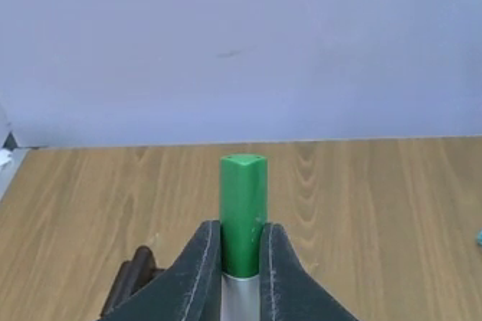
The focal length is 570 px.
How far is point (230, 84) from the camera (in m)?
0.586
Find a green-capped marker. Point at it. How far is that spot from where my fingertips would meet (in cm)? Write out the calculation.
Where the fingertips would meet: pixel (244, 236), depth ≈ 14.9 cm
Green-capped marker: pixel (243, 172), depth ≈ 13.5 cm
Ahead = object depth - fingertip depth = 13.5 - 14.9 = -1.4 cm
Right of the fingertips ≈ 0.0 cm
Down from the fingertips ≈ -1.7 cm
Total distance = sqrt(ahead^2 + right^2 + down^2) = sqrt((-1.4)^2 + 0.0^2 + (-1.7)^2) = 2.2 cm
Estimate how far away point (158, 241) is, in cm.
48.5
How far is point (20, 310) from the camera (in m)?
0.446
